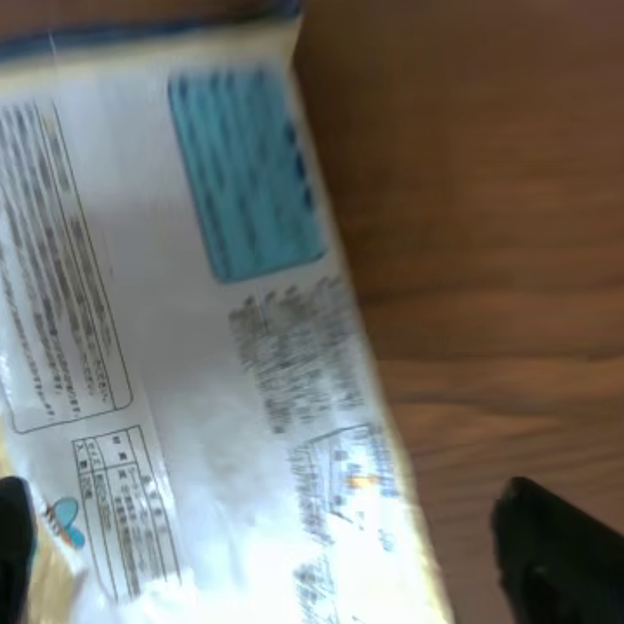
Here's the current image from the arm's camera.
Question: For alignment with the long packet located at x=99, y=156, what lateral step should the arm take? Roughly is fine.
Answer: 4cm left

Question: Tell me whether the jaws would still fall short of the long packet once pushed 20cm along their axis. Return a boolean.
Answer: false

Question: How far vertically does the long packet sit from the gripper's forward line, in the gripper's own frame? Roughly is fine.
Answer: 4cm up

